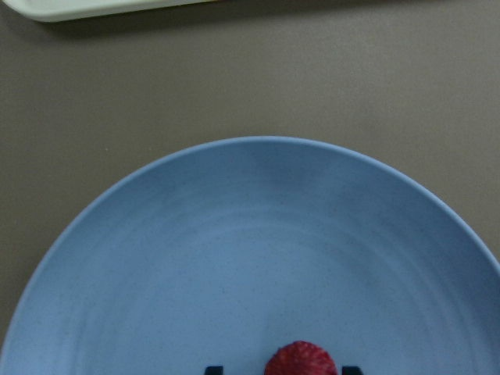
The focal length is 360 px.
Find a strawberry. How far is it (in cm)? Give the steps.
Position in the image: (299, 358)
Opposite edges: (271, 357), (330, 357)
Span in pixels = 330 − 271 = 59 px
Actual span ≈ 2.7 cm
Distance = focal length × actual span / span in pixels = 360 × 2.7 / 59 = 16.5 cm
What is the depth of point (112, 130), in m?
0.20
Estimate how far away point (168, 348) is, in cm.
17.6
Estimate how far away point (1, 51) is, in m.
0.21
